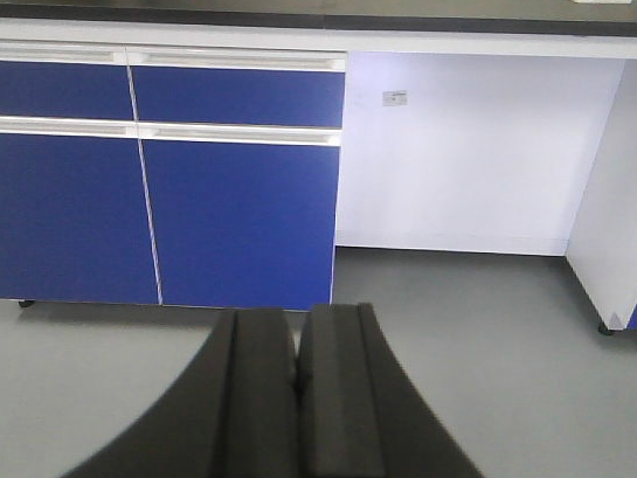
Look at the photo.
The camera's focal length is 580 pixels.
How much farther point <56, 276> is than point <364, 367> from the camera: 117.0 cm.
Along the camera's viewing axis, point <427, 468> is 7.2 cm out.
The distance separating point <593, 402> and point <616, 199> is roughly 45.5 cm.
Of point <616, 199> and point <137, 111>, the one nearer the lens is point <137, 111>.
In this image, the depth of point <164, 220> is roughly 117.5 cm.
